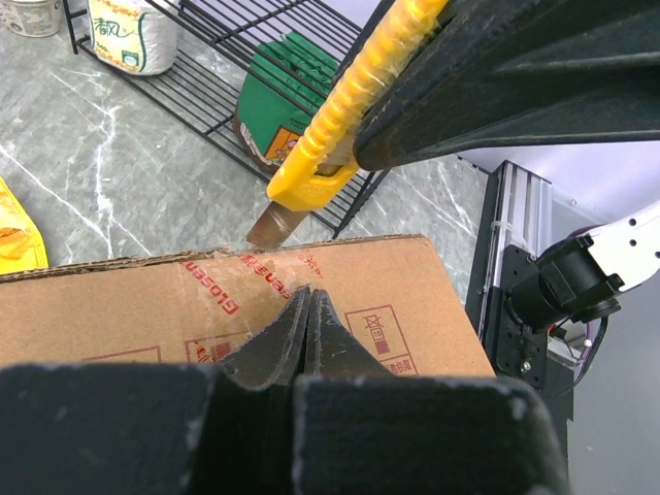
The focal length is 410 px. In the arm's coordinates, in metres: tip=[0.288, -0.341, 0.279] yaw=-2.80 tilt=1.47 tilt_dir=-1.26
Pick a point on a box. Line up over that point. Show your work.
Box: pixel (187, 306)
Going straight down, the gripper lands at: (312, 297)
Offset right in the picture ≈ -0.043 m
Offset up in the picture ≈ -0.008 m
Picture right, in the arm's axes = (cos(yaw), sin(yaw)) = (cos(-2.80), sin(-2.80)) = (-0.942, -0.335)
Picture up, in the arm's axes = (-sin(yaw), cos(yaw)) = (0.335, -0.942)
Move = offset right × picture right + offset up × picture up = -0.043 × (-0.942, -0.335) + (-0.008) × (0.335, -0.942) = (0.038, 0.022) m
New position = tip + move = (0.288, -0.341) + (0.038, 0.022) = (0.326, -0.319) m
Distance to move = √(0.038² + 0.022²) = 0.044 m
Lined up already (within 0.02 m)? 0.044 ≥ 0.02, so no
